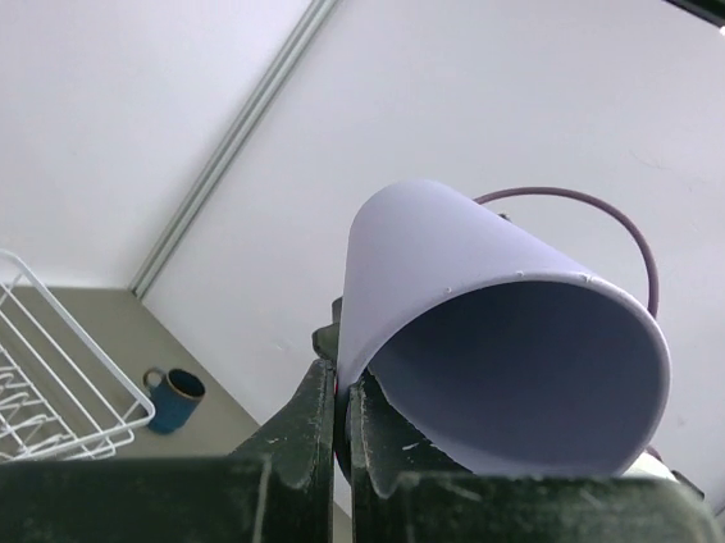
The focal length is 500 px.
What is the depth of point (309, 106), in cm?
92.7
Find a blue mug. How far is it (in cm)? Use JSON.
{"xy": [176, 398], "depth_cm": 69.4}
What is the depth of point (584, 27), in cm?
75.9
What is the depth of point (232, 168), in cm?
98.6
